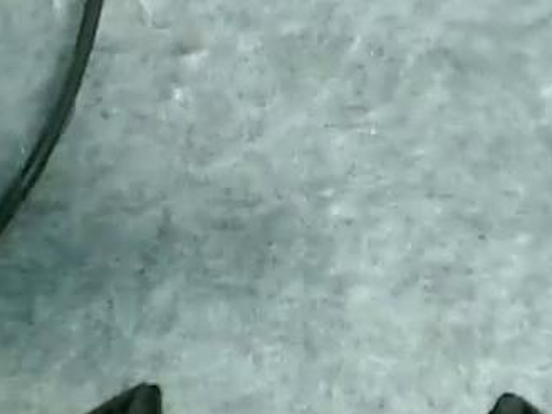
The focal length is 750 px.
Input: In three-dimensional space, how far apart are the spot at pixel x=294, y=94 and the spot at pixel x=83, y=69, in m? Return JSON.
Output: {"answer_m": 0.049}
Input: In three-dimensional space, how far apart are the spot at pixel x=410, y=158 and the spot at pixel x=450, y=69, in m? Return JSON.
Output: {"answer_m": 0.022}
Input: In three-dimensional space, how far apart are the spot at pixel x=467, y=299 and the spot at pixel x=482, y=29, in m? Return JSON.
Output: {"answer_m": 0.062}
